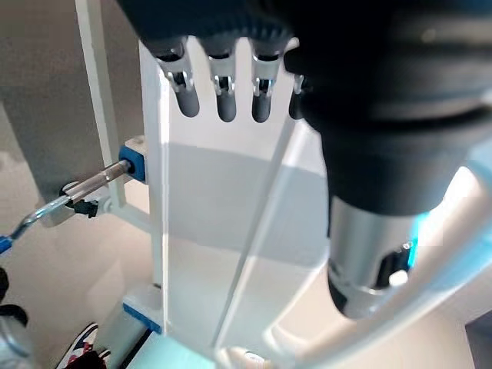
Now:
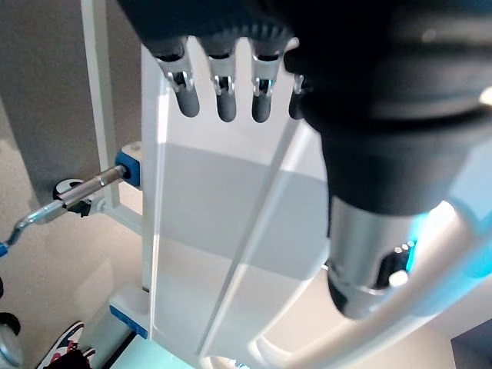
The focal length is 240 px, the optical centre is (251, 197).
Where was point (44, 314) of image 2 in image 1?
[58, 316]
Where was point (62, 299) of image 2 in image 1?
[75, 301]
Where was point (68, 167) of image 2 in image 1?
[72, 169]
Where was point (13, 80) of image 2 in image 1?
[13, 83]
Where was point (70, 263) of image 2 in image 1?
[80, 265]
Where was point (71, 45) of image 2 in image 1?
[68, 46]
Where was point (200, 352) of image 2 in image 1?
[215, 344]
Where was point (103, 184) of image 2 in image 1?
[108, 179]
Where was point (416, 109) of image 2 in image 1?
on the gripper
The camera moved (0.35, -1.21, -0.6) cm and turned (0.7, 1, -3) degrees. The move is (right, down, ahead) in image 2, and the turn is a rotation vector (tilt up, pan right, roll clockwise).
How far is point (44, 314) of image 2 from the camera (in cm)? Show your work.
In image 1: (58, 316)
Lens distortion: small
With the camera's turn undone = (58, 316) rotated by (-0.7, -1, 3) degrees = (44, 311)
Shift in y = 311 − 314 = -3 px, too small to triangulate
Estimated depth ≈ 86.1 cm
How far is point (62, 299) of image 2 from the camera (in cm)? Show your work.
In image 1: (75, 301)
Lens distortion: small
With the camera's turn undone = (75, 301) rotated by (-0.7, -1, 3) degrees = (62, 296)
Shift in y = 296 − 299 = -3 px, too small to triangulate
Estimated depth ≈ 90.1 cm
